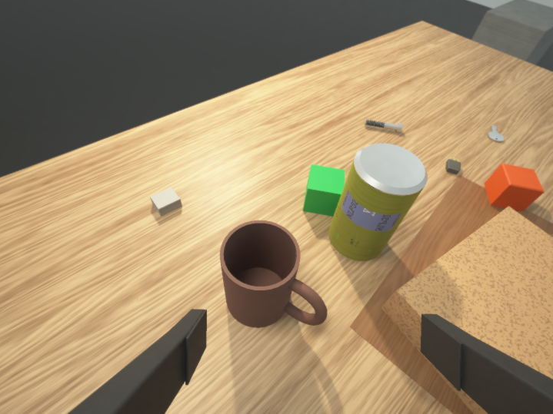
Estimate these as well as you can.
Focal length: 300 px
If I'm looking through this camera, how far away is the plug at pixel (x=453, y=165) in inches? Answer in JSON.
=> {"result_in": 17.7}
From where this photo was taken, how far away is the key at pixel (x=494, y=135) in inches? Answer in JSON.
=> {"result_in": 20.3}
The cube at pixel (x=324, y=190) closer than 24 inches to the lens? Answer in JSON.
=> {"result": true}
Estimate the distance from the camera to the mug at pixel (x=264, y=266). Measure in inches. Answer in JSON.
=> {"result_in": 12.7}
